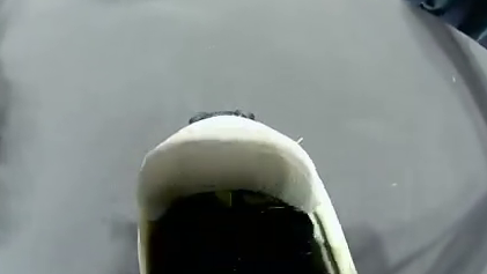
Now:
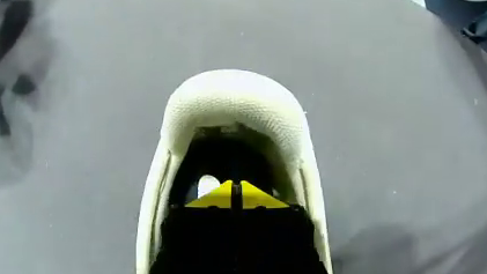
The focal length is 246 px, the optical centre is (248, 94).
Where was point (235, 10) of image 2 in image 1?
[196, 22]
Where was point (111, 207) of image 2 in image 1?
[107, 253]
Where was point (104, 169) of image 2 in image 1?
[90, 215]
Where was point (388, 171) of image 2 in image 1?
[379, 164]
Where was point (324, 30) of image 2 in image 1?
[292, 30]
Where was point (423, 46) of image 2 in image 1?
[393, 32]
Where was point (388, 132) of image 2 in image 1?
[372, 125]
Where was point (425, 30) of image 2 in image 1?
[391, 16]
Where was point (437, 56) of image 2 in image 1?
[407, 39]
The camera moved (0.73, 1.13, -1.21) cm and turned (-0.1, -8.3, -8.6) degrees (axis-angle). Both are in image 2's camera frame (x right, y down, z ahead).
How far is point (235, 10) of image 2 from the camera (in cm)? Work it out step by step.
Match in image 1: (196, 22)
Lens distortion: small
Corrected for the turn = (196, 22) rotated by (0.1, 8.3, 8.6) degrees = (243, 19)
Disparity in y = 19 - 10 = 9 px, too small to triangulate
Depth by eye ~ 23.0 cm
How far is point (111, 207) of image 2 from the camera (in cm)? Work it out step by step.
Match in image 1: (107, 253)
Lens distortion: too large to triangulate
Depth by eye ~ 14.9 cm
